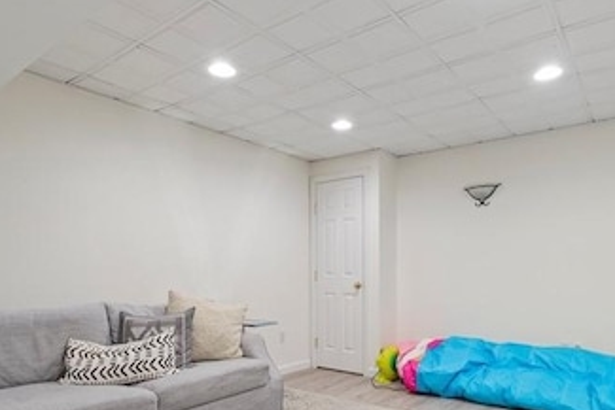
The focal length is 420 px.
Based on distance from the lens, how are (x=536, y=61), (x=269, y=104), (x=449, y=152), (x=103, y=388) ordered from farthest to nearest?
(x=449, y=152) → (x=269, y=104) → (x=536, y=61) → (x=103, y=388)

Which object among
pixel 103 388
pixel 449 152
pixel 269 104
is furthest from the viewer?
pixel 449 152

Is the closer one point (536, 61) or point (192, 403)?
point (192, 403)

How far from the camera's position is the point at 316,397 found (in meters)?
3.50

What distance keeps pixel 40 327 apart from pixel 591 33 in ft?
12.0

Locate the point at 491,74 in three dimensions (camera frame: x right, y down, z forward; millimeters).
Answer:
(1279, -840, 3020)

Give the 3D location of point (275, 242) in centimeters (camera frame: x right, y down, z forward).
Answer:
(-33, 49, 467)

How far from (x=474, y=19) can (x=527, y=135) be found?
228 cm

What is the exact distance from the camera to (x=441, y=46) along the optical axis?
2.70 m

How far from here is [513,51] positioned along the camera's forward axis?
274cm

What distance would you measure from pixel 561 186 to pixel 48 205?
434cm

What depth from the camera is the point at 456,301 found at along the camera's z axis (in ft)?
14.4

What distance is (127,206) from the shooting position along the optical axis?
3505 millimetres

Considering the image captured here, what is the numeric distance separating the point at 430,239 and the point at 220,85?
9.19ft

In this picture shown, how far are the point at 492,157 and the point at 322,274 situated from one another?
226 cm

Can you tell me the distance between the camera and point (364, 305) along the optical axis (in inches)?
179

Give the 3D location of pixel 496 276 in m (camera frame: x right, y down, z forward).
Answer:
(2.00, 0.80, 4.21)

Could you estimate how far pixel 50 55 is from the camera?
290 centimetres

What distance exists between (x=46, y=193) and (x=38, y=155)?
0.26 metres

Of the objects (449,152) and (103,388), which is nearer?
(103,388)

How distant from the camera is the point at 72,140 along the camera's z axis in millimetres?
3284

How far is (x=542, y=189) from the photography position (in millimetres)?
4091

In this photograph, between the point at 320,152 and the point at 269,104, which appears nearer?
the point at 269,104
